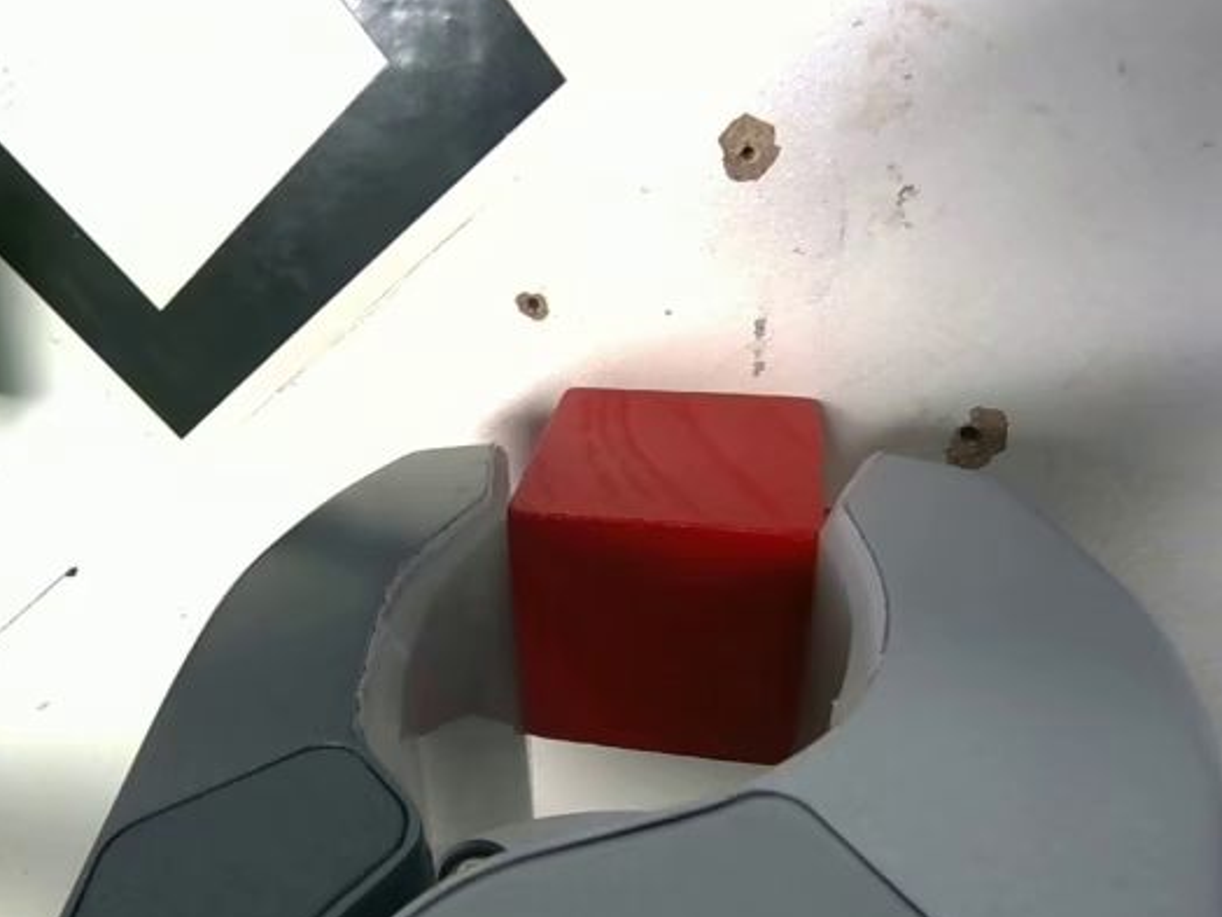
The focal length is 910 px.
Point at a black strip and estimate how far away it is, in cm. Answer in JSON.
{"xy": [469, 73], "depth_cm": 12.7}
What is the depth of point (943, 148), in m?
0.12
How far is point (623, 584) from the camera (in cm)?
11.7
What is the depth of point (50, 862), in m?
0.28
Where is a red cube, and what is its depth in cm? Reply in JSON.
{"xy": [665, 514], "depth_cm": 11.3}
